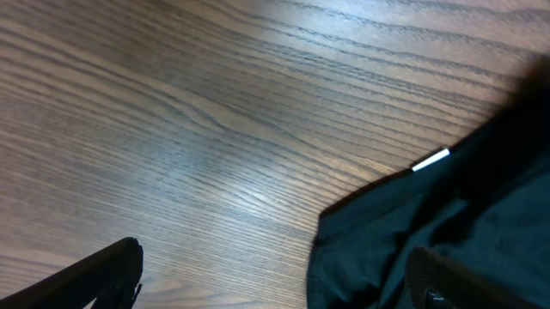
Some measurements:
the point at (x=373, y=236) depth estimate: 0.213 m.
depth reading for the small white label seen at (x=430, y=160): 0.192 m.
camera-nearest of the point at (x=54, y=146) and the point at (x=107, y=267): The point at (x=107, y=267).
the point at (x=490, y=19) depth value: 0.153 m.
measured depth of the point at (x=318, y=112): 0.172 m.
